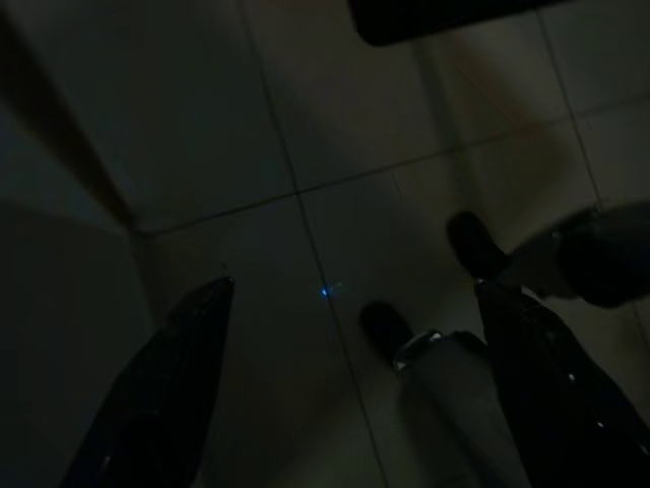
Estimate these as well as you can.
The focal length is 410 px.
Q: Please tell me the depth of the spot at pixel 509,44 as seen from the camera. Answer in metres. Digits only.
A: 0.830
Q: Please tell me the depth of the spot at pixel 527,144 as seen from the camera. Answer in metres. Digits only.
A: 0.808
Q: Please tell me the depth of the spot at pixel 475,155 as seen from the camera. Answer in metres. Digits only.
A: 0.783
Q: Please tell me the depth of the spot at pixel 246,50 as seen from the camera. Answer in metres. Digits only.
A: 0.732
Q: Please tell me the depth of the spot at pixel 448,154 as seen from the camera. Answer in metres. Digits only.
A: 0.772
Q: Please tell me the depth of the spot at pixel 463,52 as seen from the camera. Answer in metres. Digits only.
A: 0.811
